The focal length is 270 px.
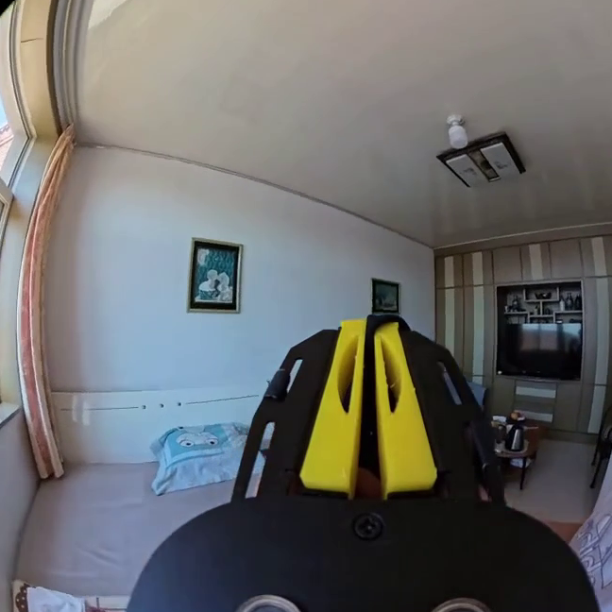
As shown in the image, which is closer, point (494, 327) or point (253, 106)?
point (253, 106)

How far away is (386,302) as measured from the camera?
142.53 inches

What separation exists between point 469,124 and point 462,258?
2888mm

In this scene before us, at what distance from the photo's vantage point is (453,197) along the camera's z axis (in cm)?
265.5

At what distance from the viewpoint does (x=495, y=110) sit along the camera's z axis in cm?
128.6

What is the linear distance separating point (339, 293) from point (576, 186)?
3077mm

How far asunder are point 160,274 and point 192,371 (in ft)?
2.969

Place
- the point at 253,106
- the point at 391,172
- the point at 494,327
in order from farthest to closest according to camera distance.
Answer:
the point at 494,327
the point at 391,172
the point at 253,106

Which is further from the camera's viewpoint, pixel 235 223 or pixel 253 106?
pixel 235 223

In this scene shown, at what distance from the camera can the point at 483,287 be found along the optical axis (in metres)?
3.635

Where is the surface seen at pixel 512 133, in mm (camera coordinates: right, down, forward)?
(1559, -1441, 1432)

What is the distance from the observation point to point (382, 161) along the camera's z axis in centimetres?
224.2

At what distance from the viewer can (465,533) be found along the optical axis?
36mm

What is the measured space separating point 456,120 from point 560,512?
11.499 feet

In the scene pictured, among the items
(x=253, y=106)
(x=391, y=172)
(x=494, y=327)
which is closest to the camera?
(x=253, y=106)

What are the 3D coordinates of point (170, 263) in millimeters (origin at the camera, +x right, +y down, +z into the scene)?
(-1237, -384, 2269)

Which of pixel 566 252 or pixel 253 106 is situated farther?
pixel 566 252

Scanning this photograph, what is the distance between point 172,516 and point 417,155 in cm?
334.7

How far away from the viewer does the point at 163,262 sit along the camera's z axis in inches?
88.06

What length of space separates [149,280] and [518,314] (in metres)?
4.856

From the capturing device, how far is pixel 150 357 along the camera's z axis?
2.124m

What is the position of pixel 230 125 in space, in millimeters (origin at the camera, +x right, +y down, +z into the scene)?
(-676, -1480, 1897)

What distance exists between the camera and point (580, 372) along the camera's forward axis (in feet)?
7.746
